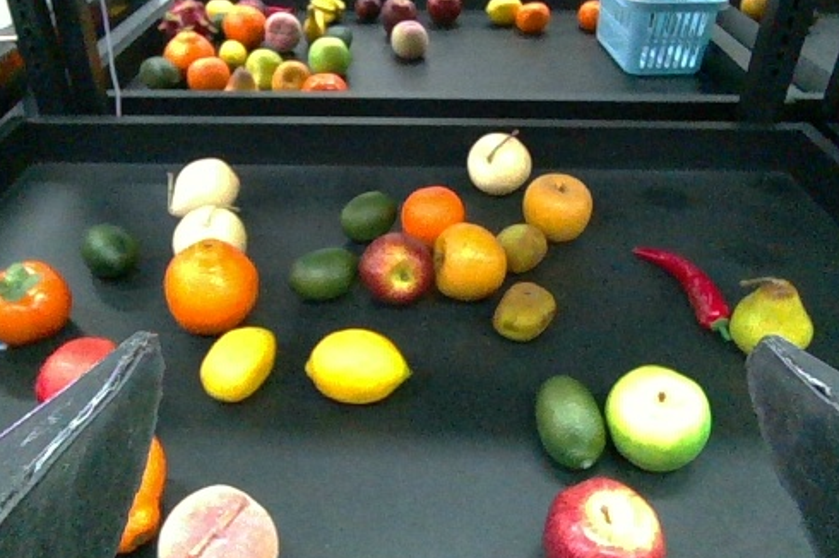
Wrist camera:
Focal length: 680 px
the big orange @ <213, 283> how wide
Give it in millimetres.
94
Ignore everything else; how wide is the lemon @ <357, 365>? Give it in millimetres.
76
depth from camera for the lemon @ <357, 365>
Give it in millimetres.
625
